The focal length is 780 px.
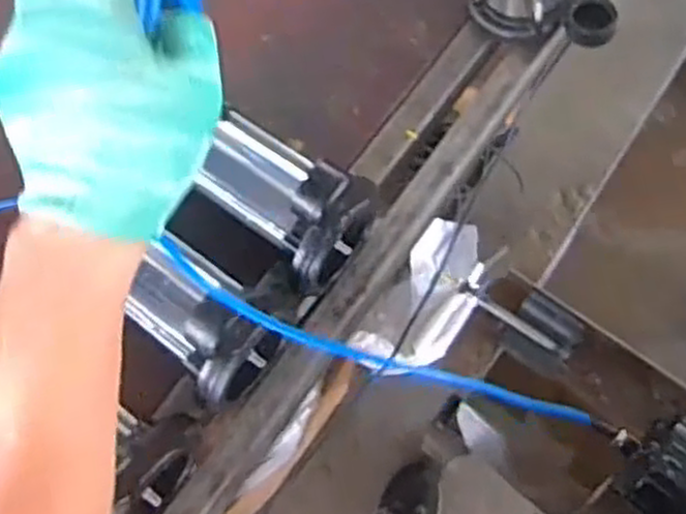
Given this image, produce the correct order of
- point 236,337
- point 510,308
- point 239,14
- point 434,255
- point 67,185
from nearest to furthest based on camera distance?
point 67,185 → point 236,337 → point 510,308 → point 239,14 → point 434,255

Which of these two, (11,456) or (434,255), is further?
(434,255)

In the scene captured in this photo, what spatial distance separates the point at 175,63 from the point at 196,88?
0.015 m

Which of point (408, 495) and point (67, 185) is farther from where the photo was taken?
point (408, 495)

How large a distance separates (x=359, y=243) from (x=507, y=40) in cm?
29.0

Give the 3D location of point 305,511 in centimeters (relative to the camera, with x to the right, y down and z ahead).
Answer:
(-5.8, 42.6, 143.6)

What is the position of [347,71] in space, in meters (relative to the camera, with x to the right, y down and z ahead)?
(0.005, -0.211, 0.862)

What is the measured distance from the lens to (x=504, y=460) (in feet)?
2.439

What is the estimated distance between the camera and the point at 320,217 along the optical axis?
664mm

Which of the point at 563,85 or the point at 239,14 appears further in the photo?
the point at 563,85

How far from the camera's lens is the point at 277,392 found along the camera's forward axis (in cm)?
77.4

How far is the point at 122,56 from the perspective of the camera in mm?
330

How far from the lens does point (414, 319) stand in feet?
4.483

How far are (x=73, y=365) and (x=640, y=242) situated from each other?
101.4 centimetres

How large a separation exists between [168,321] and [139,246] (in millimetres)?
369

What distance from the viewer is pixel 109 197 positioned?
1.137 ft

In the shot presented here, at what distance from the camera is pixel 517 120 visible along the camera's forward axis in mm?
1505

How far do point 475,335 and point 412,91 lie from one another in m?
0.278

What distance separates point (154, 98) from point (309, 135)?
51.4cm

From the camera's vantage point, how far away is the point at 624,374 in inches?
29.26

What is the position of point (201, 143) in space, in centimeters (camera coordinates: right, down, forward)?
(-6.4, -5.3, 35.9)

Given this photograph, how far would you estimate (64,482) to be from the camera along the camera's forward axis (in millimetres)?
389

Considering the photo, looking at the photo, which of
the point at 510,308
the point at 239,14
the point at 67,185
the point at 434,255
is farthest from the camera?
the point at 434,255
